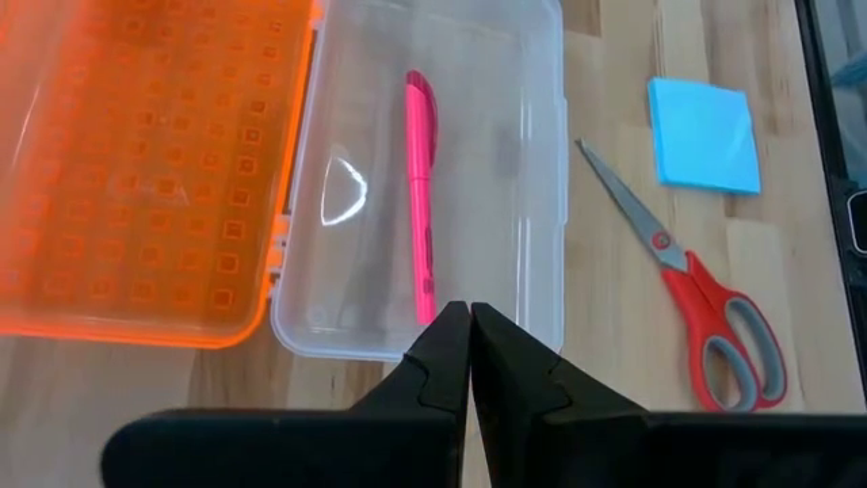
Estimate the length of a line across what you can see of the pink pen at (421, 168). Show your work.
Real size ~ 14.1 cm
Edge pixels: (421, 73), (421, 323)
Size in the image = 323 - 73 = 250 px
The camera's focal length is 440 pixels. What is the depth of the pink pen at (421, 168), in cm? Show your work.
Depth = focal length * real size / size in the image = 440 * 14.1 / 250 = 24.8 cm
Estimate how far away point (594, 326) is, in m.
0.252
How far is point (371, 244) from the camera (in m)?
0.232
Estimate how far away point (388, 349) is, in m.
0.218
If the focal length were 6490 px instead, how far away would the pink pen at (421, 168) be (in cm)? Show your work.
Depth = focal length * real size / size in the image = 6490 * 14.1 / 250 = 366.0 cm
